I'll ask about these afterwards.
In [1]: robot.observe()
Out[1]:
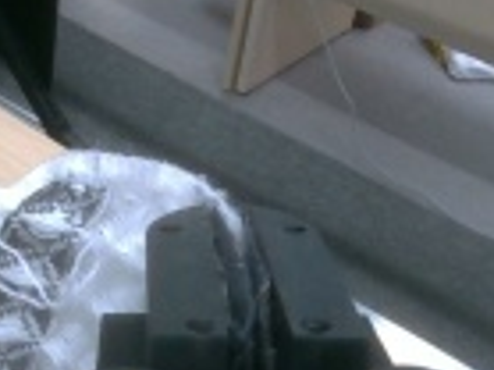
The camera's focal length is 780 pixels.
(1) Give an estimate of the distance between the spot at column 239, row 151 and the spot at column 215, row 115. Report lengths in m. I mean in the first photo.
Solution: Measured in 3D, the distance from the spot at column 239, row 151 to the spot at column 215, row 115 is 0.14 m.
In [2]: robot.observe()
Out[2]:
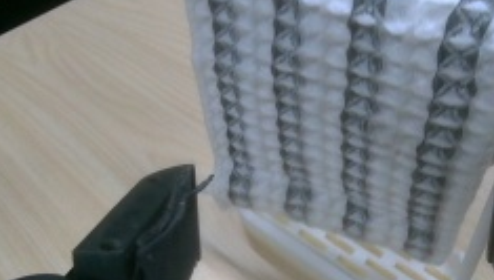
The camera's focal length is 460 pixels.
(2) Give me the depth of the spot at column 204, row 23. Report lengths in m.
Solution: The spot at column 204, row 23 sits 0.21 m from the camera.
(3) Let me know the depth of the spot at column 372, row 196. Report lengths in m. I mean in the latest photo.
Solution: The picture puts the spot at column 372, row 196 at a depth of 0.21 m.
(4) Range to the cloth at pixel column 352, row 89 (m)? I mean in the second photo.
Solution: The distance from the camera to the cloth at pixel column 352, row 89 is 0.17 m.
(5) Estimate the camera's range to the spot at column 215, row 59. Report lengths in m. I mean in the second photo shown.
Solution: The camera sees the spot at column 215, row 59 at a depth of 0.22 m.
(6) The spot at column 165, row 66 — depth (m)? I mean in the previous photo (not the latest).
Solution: The picture puts the spot at column 165, row 66 at a depth of 2.01 m.
